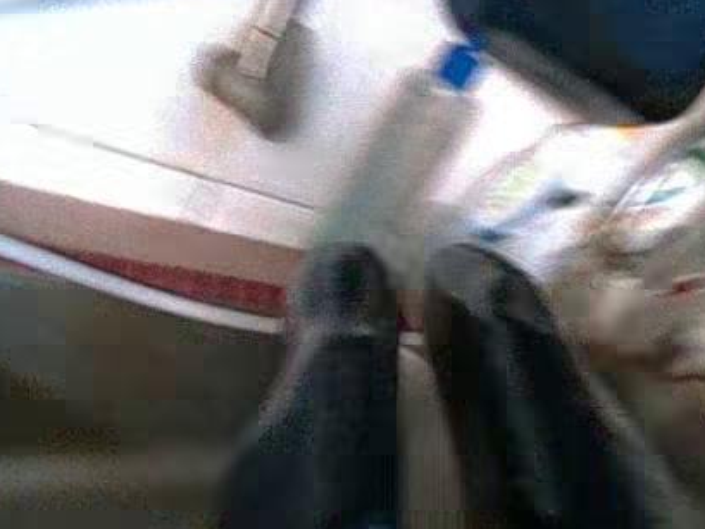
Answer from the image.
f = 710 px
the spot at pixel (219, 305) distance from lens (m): 0.438
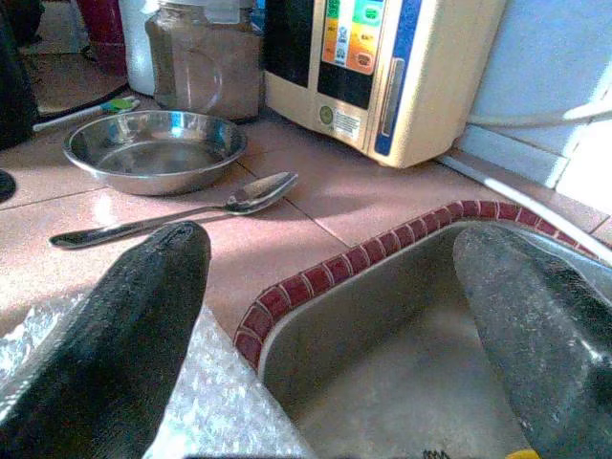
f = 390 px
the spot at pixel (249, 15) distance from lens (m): 0.425
